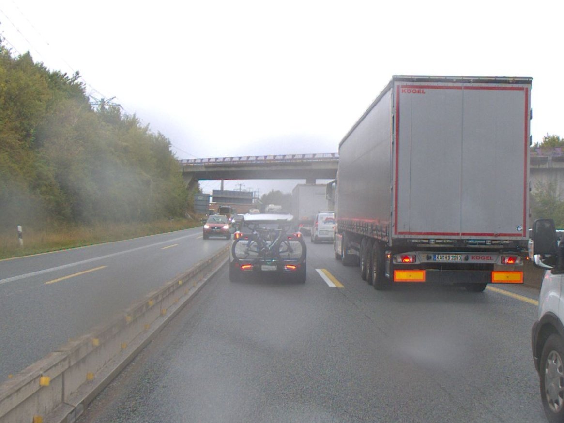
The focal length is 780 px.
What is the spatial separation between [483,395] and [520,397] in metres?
0.31

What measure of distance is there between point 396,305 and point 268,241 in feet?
14.5

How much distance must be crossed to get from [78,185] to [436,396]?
4792 centimetres

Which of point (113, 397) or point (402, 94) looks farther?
point (402, 94)

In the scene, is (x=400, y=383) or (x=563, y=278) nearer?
(x=563, y=278)

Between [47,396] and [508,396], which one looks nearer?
[47,396]

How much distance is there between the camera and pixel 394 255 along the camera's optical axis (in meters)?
14.1

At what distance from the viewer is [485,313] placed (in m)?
13.1

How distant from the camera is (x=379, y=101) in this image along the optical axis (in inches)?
556

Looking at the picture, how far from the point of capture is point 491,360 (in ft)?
27.9

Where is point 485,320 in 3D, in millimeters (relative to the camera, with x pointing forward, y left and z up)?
(11812, -3090, -1582)

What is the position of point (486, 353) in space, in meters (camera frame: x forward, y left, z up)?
(8.89, -2.34, -1.54)

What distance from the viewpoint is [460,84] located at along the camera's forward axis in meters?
14.0

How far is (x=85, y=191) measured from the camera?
50416 mm

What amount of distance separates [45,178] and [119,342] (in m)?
37.4

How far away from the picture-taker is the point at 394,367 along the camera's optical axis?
7.98 meters

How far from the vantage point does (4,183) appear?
114 feet

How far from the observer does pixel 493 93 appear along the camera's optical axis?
14.0 m

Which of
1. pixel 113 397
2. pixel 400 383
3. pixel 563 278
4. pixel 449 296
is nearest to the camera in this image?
pixel 563 278

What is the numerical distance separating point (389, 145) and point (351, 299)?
282cm

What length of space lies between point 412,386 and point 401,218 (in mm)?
7029

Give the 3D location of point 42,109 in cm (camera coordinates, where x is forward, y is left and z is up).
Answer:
(5396, 1644, 668)

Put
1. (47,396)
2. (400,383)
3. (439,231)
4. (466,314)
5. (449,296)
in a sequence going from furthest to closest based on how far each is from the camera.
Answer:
(449,296) → (439,231) → (466,314) → (400,383) → (47,396)
